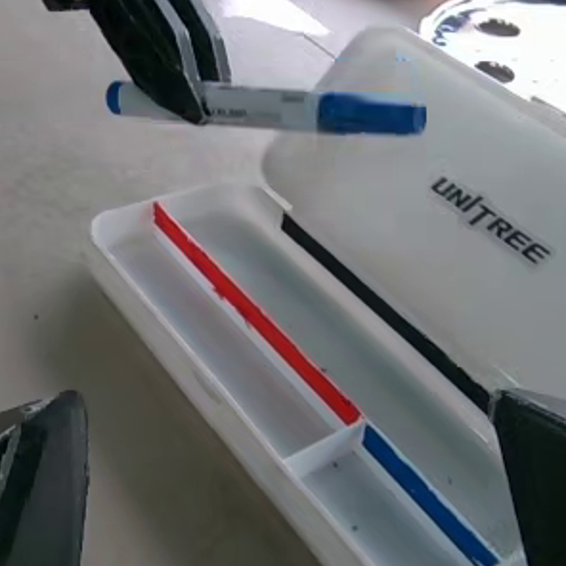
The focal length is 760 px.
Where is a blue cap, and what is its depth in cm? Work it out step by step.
Pixel: (347, 115)
Edge pixels: (318, 112), (425, 115)
Size in the image = √((425 - 318)² + (115 - 112)²) = 107 px
Physical size ≈ 3.7 cm
Depth = focal length × physical size / size in the image = 760 × 3.7 / 107 = 26.3 cm
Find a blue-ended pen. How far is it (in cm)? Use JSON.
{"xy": [264, 108], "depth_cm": 25.4}
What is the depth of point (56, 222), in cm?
33.0
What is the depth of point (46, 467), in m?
0.079
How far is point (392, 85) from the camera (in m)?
0.289
